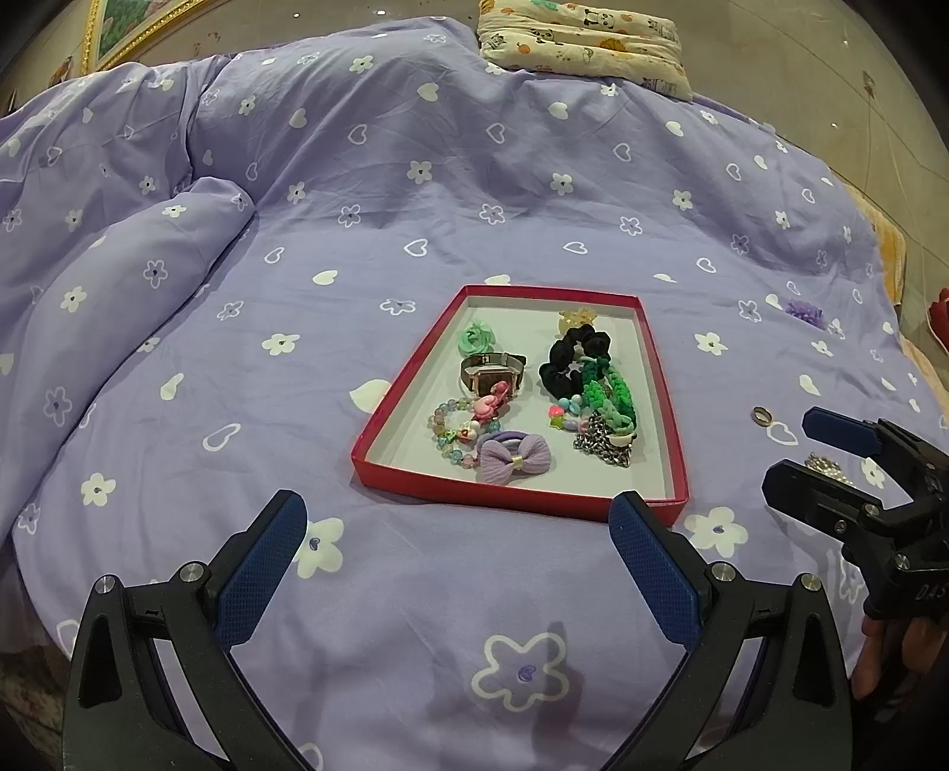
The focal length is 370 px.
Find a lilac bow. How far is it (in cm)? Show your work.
Location: (532, 454)
Edge pixels: (479, 461), (549, 449)
Span in the image = √((549 − 479)² + (461 − 449)²) = 71 px
Physical span ≈ 4.8 cm
Distance = focal length × physical span ÷ span in the image = 370 × 4.8 ÷ 71 = 25.0 cm
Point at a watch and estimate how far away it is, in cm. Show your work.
Location: (479, 376)
Edge pixels: (460, 374), (522, 374)
Span in the image = 522 − 460 = 62 px
Physical span ≈ 5.3 cm
Distance = focal length × physical span ÷ span in the image = 370 × 5.3 ÷ 62 = 31.6 cm
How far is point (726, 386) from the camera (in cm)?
29.2
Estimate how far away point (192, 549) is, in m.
0.183
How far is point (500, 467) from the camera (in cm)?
23.1
